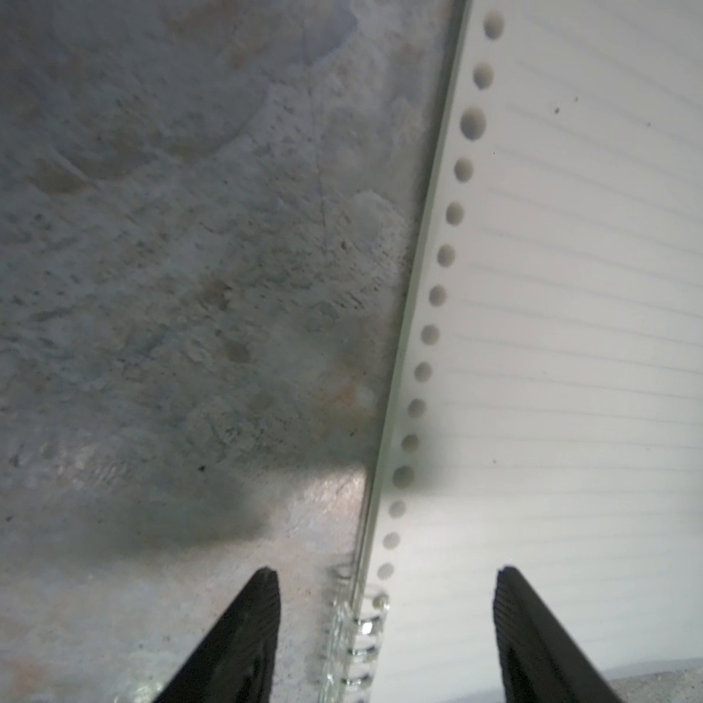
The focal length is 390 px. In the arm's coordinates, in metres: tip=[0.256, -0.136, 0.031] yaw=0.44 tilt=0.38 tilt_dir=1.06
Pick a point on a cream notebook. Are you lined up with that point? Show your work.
Cream notebook: at (668, 152)
Spot straight below the gripper: (360, 511)
Offset right in the image ≈ 0.093 m
Offset up in the image ≈ 0.099 m
Image right, in the arm's axes = (cos(yaw), sin(yaw)) = (cos(0.44), sin(0.44)) = (0.905, 0.426)
Image up, in the arm's axes = (-sin(yaw), cos(yaw)) = (-0.426, 0.905)
Move = offset right × image right + offset up × image up = 0.093 × (0.905, 0.426) + 0.099 × (-0.426, 0.905) = (0.042, 0.129) m
Goal = tip + move = (0.256, -0.136) + (0.042, 0.129) = (0.298, -0.007) m
Distance to move = √(0.042² + 0.129²) = 0.136 m
Lined up (within 0.02 m)? 0.136 ≥ 0.02, so no
